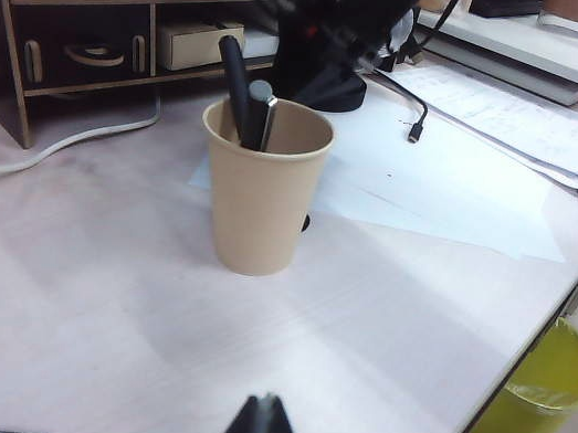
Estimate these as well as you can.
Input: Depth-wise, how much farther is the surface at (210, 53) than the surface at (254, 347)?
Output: 204 mm.
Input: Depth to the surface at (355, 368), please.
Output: 270 mm.
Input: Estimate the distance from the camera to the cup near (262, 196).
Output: 275 mm.
